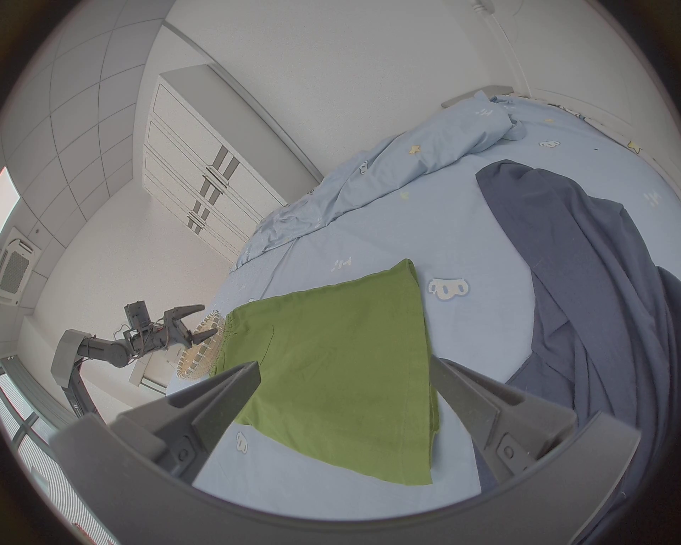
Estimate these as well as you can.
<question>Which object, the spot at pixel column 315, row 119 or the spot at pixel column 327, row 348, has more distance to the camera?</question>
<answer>The spot at pixel column 315, row 119 lies farther out.</answer>
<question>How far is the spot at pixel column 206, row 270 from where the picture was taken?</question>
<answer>About 2.363 metres.</answer>
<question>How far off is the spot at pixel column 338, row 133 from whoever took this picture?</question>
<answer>I'd estimate 1.228 metres.</answer>
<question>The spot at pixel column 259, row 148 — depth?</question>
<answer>1.164 metres, roughly.</answer>
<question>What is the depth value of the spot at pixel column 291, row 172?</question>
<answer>I'd estimate 1.381 metres.</answer>
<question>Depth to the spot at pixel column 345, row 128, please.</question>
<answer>The spot at pixel column 345, row 128 sits about 1.183 metres away.</answer>
